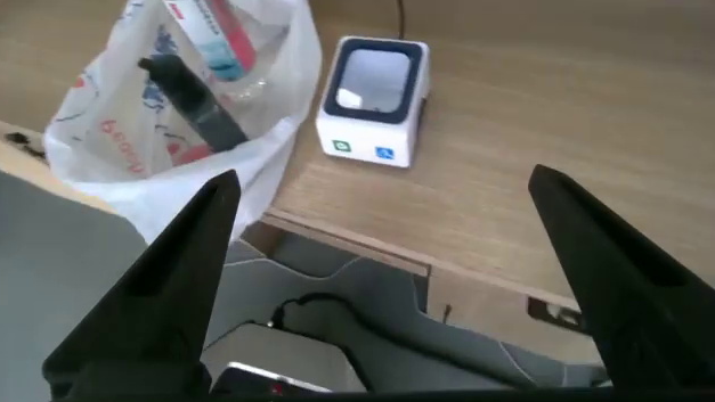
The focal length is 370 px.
[request] depth of the spot at pixel (243, 306) relative to the spot at pixel (508, 31), how much more
(Unit: inches) Roughly is fine.
[reply] Around 25 inches deeper.
[request] depth of the spot at pixel (508, 60) relative to the spot at pixel (615, 186), how much more
(Unit: inches) Roughly is fine.
[reply] Around 3 inches deeper.
[request] Find the depth of the spot at pixel (684, 177). (Unit: inches) Roughly is fine.
[reply] Somewhere near 14 inches.
[request] What distance separates the spot at pixel (684, 177) from the spot at pixel (624, 194)? (Unit: inches) Roughly is fine.
[reply] Somewhere around 2 inches.
[request] More than 9 inches between the camera and the spot at pixel (624, 194)? True or false?
[reply] true
[request] Give me the depth of the spot at pixel (601, 156). (Unit: inches) Roughly is fine.
[reply] I'd say 15 inches.
